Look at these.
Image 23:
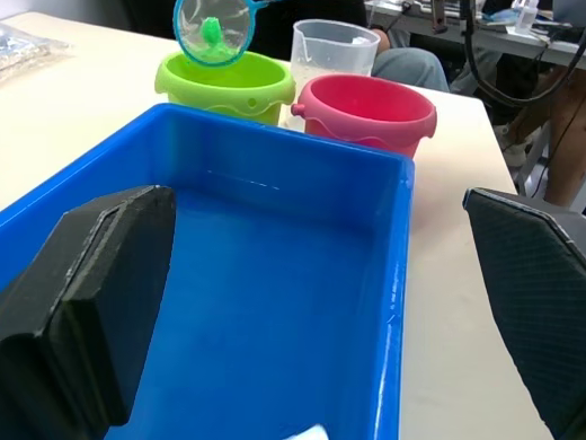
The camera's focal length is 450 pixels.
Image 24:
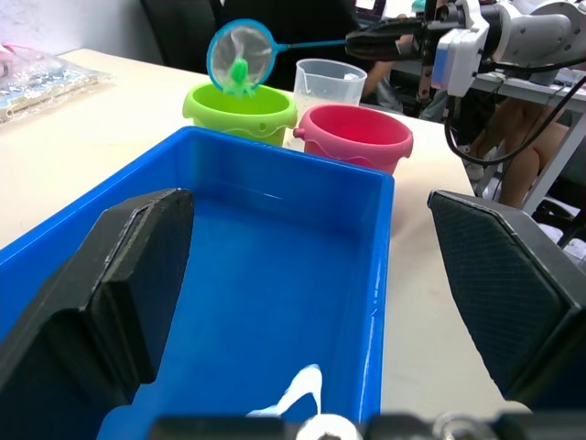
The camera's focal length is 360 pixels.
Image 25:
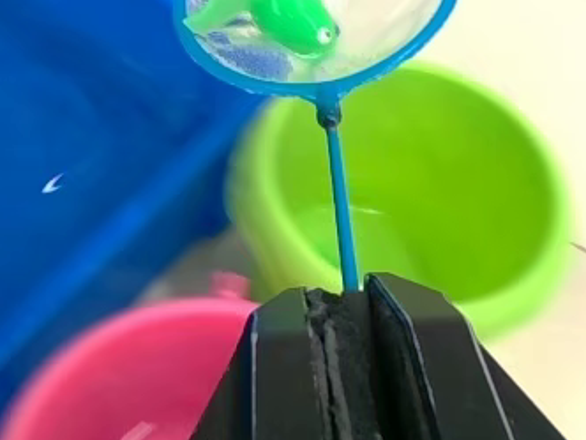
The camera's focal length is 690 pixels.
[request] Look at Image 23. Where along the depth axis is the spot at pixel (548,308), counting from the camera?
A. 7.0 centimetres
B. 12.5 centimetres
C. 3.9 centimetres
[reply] A. 7.0 centimetres
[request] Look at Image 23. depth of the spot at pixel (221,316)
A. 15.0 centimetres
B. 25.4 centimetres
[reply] B. 25.4 centimetres
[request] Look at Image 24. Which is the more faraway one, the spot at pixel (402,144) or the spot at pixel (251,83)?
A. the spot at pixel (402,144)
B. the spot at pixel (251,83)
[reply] B. the spot at pixel (251,83)
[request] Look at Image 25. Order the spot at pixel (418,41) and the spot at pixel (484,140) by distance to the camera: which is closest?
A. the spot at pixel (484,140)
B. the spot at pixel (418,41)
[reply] B. the spot at pixel (418,41)
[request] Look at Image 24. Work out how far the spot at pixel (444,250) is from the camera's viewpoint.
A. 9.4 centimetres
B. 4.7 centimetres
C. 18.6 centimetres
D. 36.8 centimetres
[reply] A. 9.4 centimetres
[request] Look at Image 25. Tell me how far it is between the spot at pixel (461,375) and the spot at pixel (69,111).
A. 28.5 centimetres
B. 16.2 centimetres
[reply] A. 28.5 centimetres
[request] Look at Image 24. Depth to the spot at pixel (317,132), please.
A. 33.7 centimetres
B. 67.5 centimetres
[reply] A. 33.7 centimetres
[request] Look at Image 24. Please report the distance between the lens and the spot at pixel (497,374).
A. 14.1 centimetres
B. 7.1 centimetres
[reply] B. 7.1 centimetres
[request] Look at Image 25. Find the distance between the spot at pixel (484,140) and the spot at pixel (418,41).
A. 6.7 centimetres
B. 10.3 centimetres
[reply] B. 10.3 centimetres
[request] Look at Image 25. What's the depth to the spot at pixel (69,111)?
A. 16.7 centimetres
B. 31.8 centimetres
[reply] B. 31.8 centimetres
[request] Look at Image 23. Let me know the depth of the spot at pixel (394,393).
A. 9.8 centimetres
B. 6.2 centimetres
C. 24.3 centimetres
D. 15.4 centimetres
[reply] D. 15.4 centimetres
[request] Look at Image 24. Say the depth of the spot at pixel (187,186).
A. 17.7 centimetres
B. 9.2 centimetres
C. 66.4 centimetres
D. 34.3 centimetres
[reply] D. 34.3 centimetres
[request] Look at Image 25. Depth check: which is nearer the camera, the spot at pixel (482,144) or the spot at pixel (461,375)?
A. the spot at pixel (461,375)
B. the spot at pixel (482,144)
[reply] A. the spot at pixel (461,375)
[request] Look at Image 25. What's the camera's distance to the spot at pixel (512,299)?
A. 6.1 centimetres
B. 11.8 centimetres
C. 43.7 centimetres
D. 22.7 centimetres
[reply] D. 22.7 centimetres
